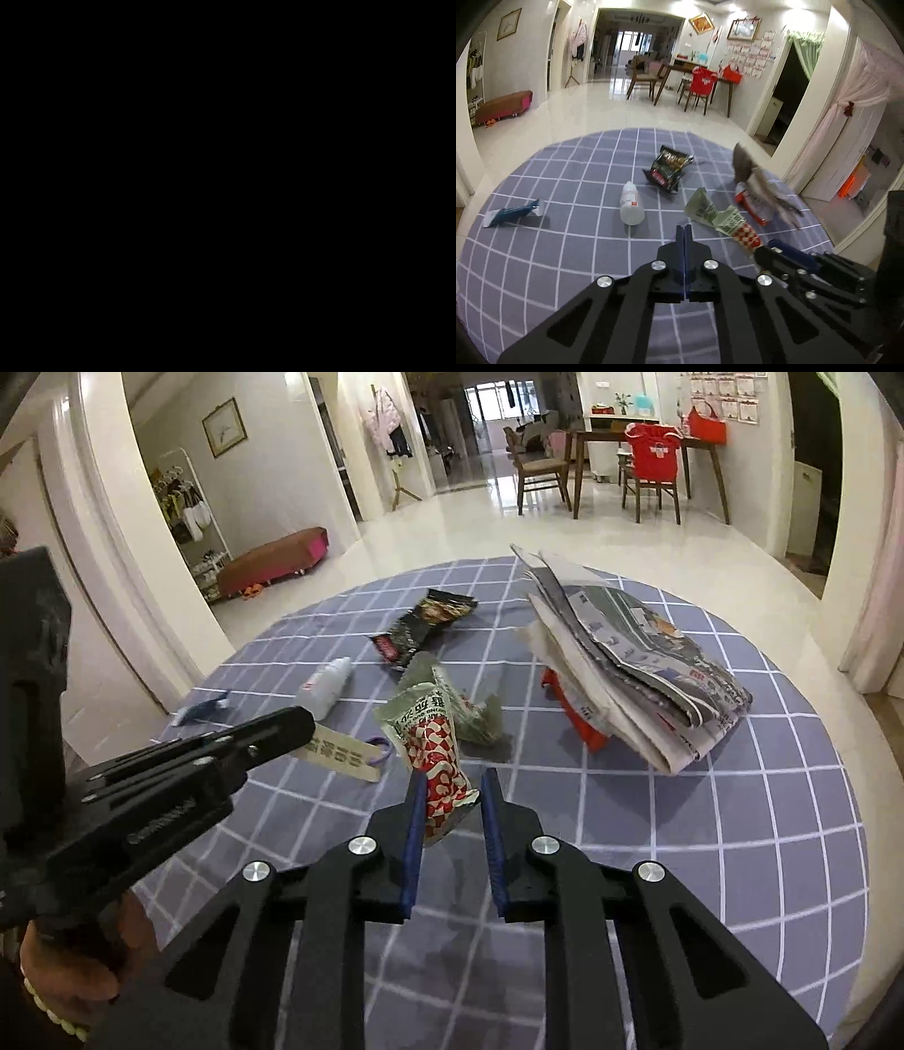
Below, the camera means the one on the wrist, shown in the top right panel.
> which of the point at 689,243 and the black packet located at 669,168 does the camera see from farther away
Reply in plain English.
The black packet located at 669,168 is further away.
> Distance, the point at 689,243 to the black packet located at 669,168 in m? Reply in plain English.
Around 0.150 metres, point to point.
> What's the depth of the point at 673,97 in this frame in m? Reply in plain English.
Its depth is about 3.194 metres.
